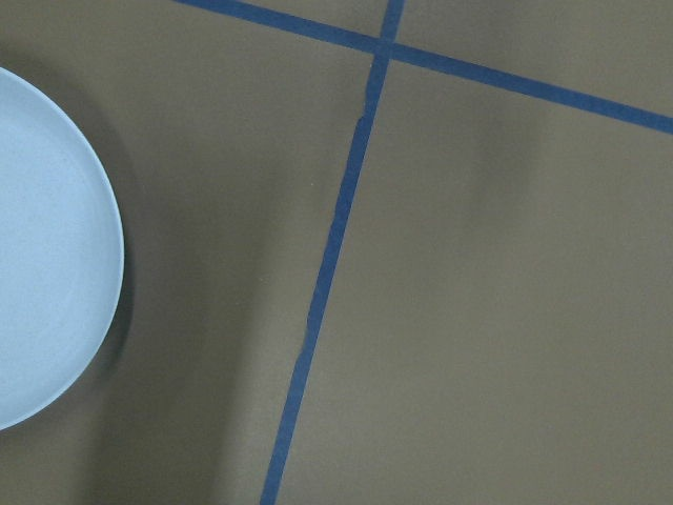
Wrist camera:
How far do you reckon pixel (x=449, y=350) is from pixel (x=594, y=486) (metres)?
0.138 m
i need the depth for pixel (x=619, y=61)
Answer in metres.
0.310 m
How far do you reckon pixel (x=108, y=32) is from pixel (x=619, y=61) (metres)?
0.323 m
